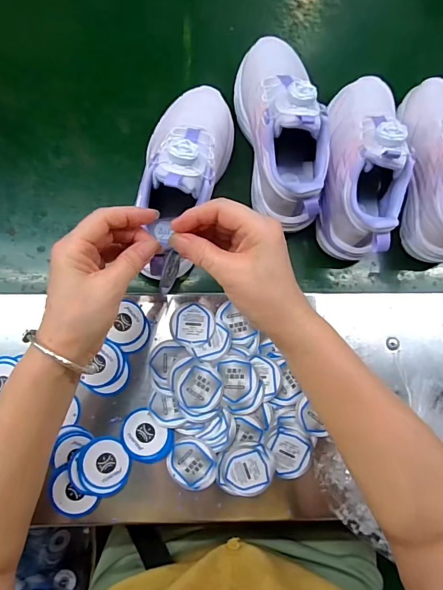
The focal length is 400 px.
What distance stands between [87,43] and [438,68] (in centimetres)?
43.4

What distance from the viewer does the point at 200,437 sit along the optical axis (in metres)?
0.394

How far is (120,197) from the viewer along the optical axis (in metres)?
0.474

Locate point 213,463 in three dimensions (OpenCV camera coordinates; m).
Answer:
(-0.010, 0.170, 0.389)

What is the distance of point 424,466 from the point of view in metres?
0.300

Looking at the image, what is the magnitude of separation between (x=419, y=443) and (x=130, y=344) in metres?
0.275

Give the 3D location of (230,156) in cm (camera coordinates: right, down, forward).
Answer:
(0.7, -16.0, 49.0)

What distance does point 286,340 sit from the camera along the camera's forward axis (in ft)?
1.019

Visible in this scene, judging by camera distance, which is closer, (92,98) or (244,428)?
(244,428)

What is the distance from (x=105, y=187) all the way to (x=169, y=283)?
16.2 centimetres

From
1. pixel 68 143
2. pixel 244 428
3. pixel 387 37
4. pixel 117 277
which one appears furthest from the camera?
pixel 387 37

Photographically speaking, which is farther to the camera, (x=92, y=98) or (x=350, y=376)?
(x=92, y=98)

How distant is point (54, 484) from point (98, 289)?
0.220 m

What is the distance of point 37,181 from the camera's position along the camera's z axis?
46.8 centimetres

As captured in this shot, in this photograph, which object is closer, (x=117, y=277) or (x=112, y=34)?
(x=117, y=277)

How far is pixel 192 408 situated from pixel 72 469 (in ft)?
0.432

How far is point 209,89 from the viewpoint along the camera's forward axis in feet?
1.532

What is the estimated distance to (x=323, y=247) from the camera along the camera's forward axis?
1.549 feet

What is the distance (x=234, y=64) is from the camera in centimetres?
50.8

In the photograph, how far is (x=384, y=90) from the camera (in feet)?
1.578

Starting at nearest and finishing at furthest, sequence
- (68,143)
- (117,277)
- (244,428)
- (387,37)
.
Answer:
(117,277) → (244,428) → (68,143) → (387,37)

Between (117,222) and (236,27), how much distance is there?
353mm

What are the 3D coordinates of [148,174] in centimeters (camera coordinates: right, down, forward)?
(-7.2, -11.3, 38.8)
